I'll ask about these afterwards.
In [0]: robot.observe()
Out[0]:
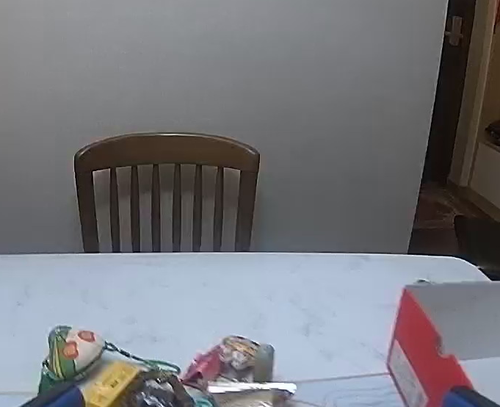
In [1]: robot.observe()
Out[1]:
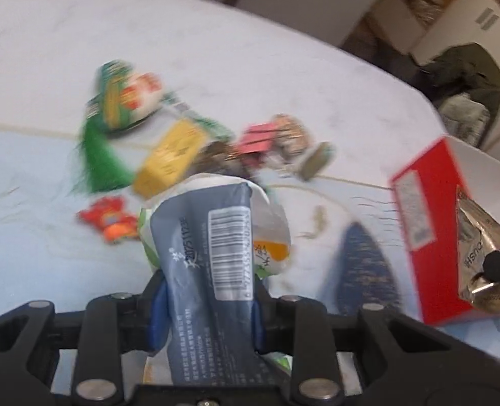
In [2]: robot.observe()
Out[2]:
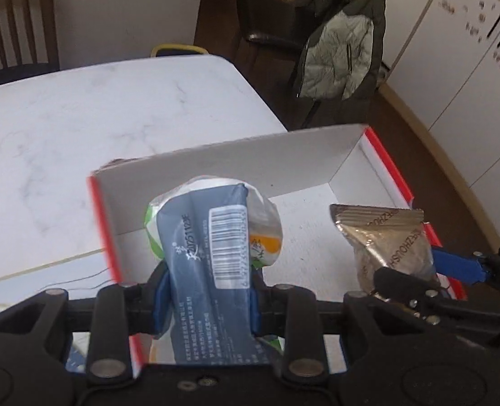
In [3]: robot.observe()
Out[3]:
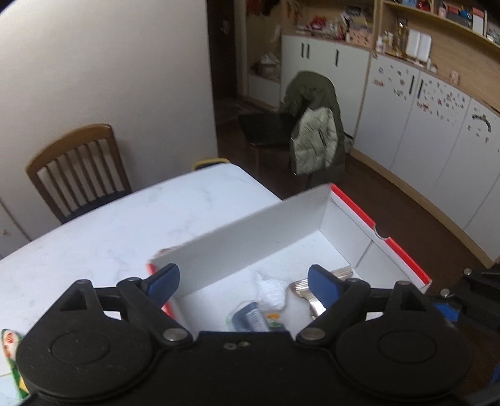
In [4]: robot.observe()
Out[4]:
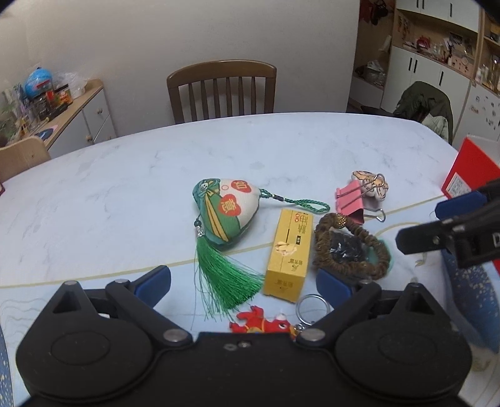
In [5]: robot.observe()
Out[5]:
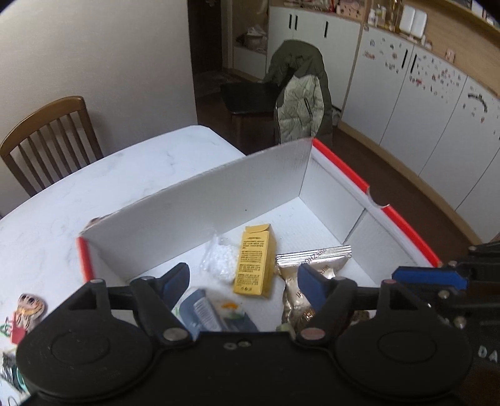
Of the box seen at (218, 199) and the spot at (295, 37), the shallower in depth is the box seen at (218, 199).
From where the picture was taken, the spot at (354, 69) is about 1.4 m away.
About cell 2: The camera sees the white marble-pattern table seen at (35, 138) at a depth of 0.3 m.
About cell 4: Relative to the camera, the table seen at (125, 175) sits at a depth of 0.3 m.
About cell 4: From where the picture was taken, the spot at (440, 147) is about 0.4 m away.
